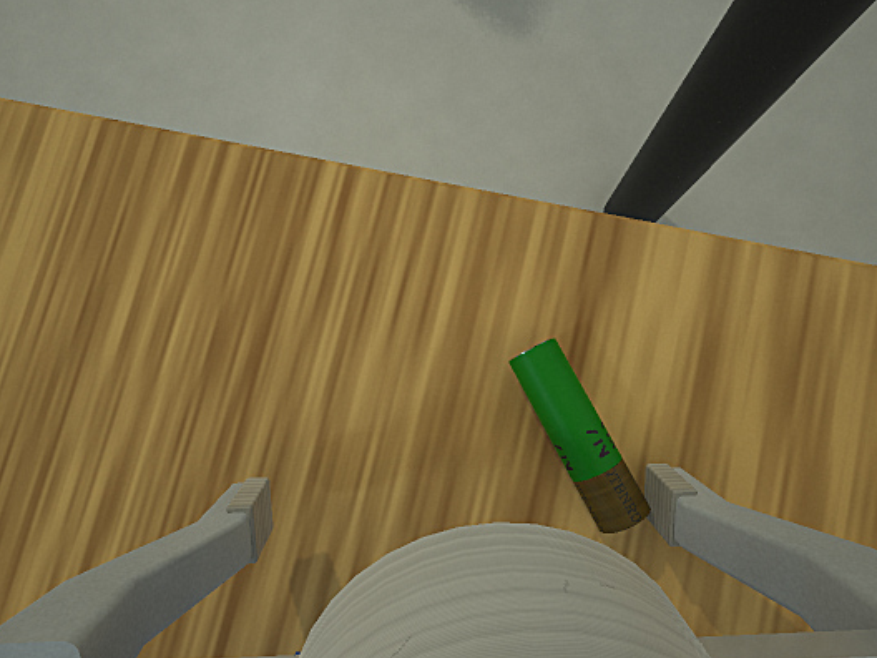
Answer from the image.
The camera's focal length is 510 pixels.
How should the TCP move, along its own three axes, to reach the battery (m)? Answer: right: 0.030 m, up: 0.017 m and back: 0.003 m
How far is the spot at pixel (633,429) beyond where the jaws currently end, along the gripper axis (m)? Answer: approximately 0.008 m
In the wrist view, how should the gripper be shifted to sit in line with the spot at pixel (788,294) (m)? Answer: right: 0.092 m and up: 0.051 m
